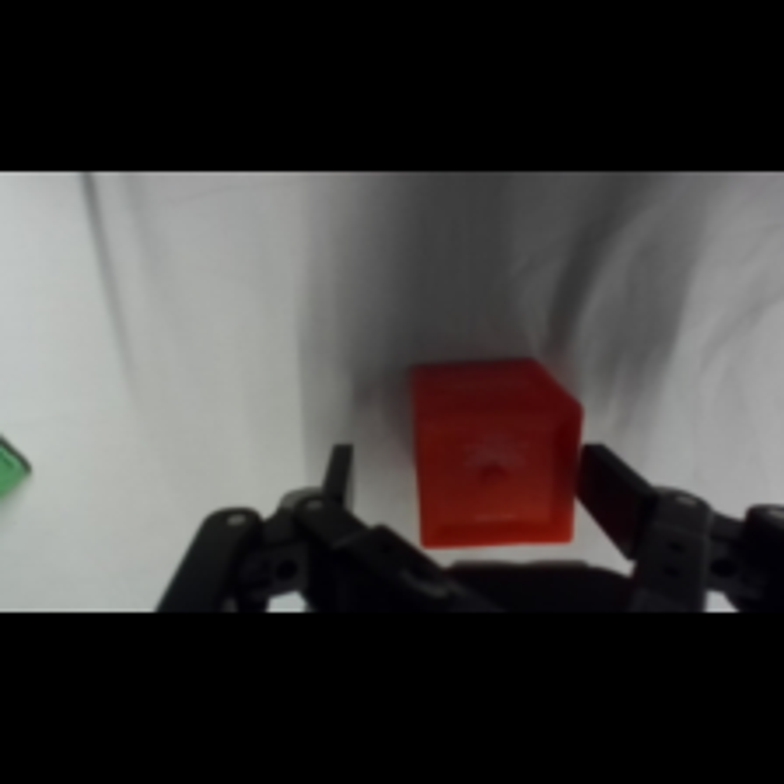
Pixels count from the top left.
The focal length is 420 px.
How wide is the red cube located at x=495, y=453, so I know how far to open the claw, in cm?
Approx. 6 centimeters.
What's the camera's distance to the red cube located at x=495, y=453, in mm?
Approx. 148 millimeters.
